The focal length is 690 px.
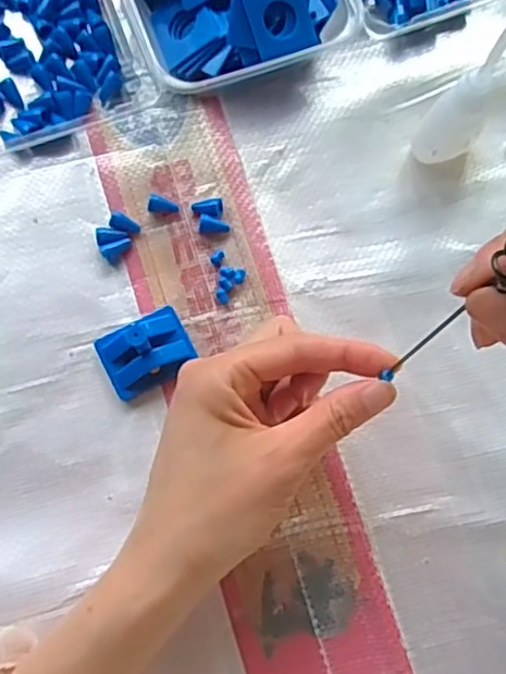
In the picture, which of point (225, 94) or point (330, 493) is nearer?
point (330, 493)

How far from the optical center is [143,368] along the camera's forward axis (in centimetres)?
33.8

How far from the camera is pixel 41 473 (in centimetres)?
33.6

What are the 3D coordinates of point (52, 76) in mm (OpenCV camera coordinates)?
(-110, -142, 382)

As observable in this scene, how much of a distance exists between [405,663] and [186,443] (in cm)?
15.0

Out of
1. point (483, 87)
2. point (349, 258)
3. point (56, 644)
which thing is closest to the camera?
point (56, 644)

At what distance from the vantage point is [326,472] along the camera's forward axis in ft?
1.113

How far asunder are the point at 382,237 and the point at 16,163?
0.201 m

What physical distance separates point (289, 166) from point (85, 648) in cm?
25.5

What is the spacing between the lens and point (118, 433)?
1.120ft

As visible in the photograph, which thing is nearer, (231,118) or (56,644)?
(56,644)

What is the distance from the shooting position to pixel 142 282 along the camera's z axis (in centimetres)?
36.2

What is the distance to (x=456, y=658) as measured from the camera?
1.050ft

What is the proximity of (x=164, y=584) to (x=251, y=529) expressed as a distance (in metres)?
0.039

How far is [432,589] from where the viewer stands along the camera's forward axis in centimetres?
32.8

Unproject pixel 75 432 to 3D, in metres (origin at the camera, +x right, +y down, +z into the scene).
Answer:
(-0.088, 0.048, 0.341)

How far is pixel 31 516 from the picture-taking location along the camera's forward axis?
33.1 centimetres

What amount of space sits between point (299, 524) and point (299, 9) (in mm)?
262

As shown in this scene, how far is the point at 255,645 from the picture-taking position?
321 millimetres

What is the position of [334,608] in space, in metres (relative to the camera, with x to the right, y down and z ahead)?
(0.038, 0.128, 0.323)

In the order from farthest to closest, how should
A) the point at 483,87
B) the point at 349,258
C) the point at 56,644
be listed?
the point at 349,258 → the point at 483,87 → the point at 56,644

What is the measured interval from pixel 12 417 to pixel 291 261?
162 millimetres
